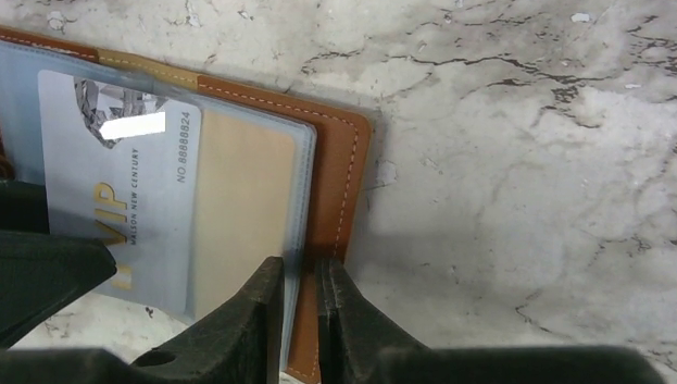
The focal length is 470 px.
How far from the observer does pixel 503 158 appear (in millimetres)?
132

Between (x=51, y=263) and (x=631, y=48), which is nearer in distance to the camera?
(x=631, y=48)

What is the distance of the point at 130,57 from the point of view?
0.160m

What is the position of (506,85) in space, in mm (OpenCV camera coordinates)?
(44, -28, 126)

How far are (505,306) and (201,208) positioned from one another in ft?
0.346

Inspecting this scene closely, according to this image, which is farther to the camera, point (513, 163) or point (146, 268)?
point (146, 268)

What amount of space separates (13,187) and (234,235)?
8.3 cm

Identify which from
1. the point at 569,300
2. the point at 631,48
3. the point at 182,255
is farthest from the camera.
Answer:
the point at 182,255

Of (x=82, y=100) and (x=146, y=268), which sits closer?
(x=82, y=100)

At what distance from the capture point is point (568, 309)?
142mm

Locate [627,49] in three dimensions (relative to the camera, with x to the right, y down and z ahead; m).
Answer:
(0.068, -0.034, 0.114)

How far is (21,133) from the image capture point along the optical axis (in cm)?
17.3

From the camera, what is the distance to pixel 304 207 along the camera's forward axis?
0.497 ft

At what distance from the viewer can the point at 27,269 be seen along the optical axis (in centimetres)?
14.0

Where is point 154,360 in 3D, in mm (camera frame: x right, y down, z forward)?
(-28, 26, 70)

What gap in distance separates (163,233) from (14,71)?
0.256ft

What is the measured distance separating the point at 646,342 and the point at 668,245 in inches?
1.25

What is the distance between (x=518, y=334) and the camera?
0.150m

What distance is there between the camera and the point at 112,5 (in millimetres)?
157

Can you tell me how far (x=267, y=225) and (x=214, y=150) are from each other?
30 mm

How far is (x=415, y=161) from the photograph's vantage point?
141 mm

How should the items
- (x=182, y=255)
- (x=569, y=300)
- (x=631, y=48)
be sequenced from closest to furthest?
(x=631, y=48) < (x=569, y=300) < (x=182, y=255)

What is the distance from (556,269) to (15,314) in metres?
0.166
